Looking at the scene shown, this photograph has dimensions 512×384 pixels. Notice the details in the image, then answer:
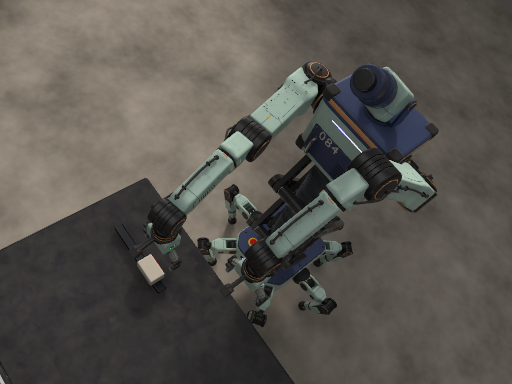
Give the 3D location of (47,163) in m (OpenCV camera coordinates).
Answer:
(-1.082, -0.148, 2.389)

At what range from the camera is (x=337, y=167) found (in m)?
1.404

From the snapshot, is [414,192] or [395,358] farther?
[395,358]

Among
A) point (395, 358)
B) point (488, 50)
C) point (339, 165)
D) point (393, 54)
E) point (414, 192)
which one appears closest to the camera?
point (414, 192)

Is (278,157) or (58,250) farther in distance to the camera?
(278,157)

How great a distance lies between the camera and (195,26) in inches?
122.60

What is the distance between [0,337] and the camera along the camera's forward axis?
1276 millimetres

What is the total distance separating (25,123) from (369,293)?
2.063 m

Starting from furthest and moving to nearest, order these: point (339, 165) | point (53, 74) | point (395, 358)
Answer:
point (53, 74), point (395, 358), point (339, 165)

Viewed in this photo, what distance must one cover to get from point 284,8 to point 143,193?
2371 millimetres

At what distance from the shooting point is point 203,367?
1.369 m

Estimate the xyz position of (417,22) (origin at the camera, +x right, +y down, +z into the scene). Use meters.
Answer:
(1.315, -1.380, 3.748)

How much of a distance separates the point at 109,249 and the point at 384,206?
5.971 ft

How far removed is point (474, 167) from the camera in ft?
10.273

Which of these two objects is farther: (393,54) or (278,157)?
(393,54)

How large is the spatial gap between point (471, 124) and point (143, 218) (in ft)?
8.840

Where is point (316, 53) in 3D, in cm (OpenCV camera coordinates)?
(43.1, -98.7, 328.1)

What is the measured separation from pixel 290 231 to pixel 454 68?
3127 millimetres

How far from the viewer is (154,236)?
1149 mm

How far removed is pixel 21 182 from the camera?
7.571 feet

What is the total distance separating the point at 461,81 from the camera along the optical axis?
3530mm

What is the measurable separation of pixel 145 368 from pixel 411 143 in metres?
0.985

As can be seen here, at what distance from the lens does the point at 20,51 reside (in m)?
2.674
